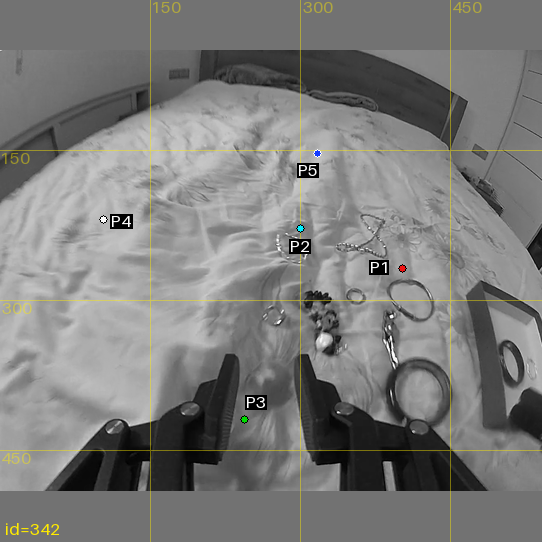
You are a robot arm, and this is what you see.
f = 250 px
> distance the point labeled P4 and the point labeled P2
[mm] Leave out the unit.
280
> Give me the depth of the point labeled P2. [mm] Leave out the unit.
316
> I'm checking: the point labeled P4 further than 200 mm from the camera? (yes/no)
Yes.
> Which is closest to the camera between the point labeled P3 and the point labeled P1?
point labeled P3
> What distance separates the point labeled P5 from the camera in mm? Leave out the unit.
549
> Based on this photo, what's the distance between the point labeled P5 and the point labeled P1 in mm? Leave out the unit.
360
